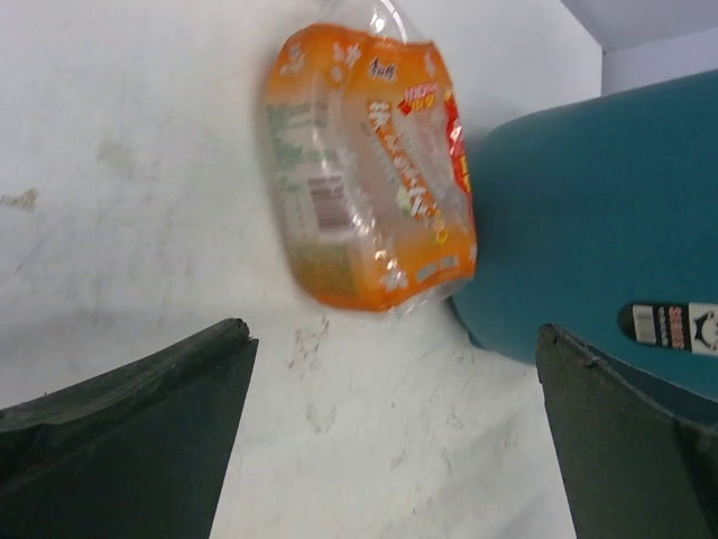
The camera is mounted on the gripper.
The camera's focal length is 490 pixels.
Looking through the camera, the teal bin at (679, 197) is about 246 millimetres away.
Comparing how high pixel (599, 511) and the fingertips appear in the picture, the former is lower.
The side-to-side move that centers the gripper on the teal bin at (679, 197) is 142 millimetres right.
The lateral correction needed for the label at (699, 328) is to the right.
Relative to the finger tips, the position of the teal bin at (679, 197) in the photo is higher.
